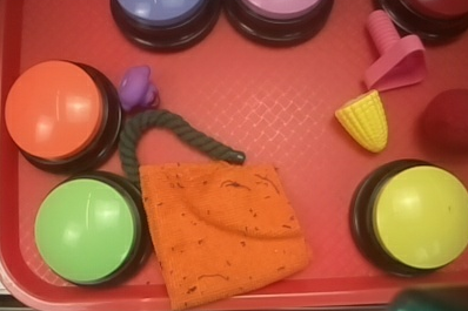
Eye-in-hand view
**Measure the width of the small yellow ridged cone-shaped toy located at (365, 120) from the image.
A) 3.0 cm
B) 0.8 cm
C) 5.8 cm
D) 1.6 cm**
A) 3.0 cm

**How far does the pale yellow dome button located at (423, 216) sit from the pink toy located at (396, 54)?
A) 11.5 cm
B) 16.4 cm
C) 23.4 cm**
A) 11.5 cm

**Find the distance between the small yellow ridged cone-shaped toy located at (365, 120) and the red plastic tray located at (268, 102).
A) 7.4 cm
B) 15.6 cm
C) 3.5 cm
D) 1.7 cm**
A) 7.4 cm

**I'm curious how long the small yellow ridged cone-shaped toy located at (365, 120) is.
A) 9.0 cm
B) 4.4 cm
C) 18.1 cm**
B) 4.4 cm

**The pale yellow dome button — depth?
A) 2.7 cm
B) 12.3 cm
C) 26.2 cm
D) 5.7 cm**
C) 26.2 cm

